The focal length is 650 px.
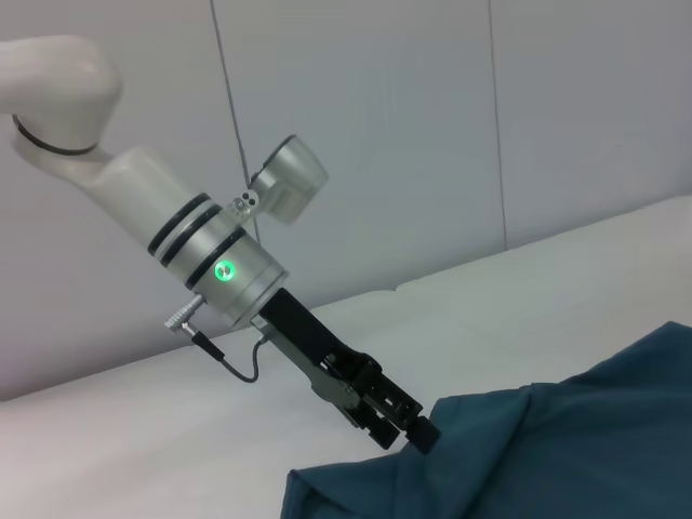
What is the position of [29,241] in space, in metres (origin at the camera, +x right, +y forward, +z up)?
(-0.355, 0.726, 0.022)

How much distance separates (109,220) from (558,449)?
1.762 ft

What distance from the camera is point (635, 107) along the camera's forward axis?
3.337ft

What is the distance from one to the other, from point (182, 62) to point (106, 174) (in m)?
0.336

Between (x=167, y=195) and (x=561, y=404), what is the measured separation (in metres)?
0.346

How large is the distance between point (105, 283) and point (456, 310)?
41.6 centimetres

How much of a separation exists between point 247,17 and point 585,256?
53.9cm

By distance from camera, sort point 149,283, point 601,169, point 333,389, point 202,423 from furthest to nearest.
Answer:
point 601,169 → point 149,283 → point 202,423 → point 333,389

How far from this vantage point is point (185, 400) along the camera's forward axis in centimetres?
66.8

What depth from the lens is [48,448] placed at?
61.7cm

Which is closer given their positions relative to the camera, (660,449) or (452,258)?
(660,449)

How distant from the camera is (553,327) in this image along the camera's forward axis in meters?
0.709

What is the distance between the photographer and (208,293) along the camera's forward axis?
0.449m

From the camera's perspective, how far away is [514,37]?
0.899 metres

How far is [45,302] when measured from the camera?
2.457 ft

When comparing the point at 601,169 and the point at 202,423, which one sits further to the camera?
the point at 601,169

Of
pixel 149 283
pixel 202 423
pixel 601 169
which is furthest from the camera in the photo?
pixel 601 169

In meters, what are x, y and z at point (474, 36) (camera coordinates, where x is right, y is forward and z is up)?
(0.161, 0.874, 0.299)

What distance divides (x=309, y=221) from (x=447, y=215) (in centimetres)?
20.8

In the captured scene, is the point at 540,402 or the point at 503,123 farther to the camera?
the point at 503,123

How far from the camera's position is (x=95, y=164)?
1.482 feet

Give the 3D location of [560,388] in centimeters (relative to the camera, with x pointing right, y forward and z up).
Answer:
(17.4, 55.4, -10.7)

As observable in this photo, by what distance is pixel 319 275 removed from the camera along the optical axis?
2.873 feet
